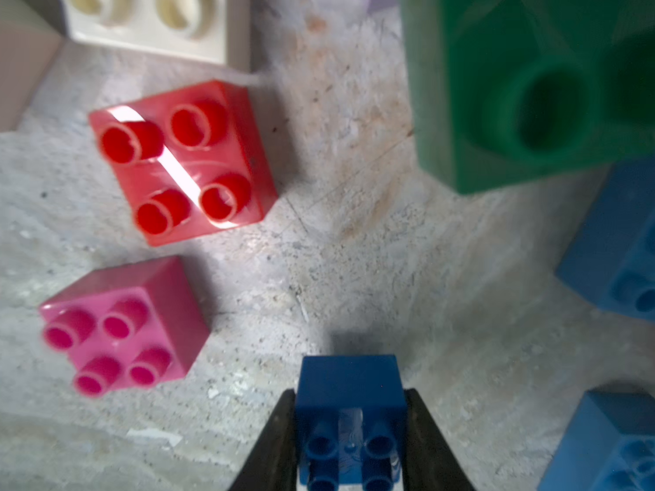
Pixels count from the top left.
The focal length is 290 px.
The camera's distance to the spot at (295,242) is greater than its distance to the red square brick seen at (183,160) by 29 mm.
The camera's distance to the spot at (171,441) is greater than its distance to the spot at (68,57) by 55 mm.
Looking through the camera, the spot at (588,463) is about 116 mm away.
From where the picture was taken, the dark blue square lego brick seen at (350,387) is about 89 mm away.
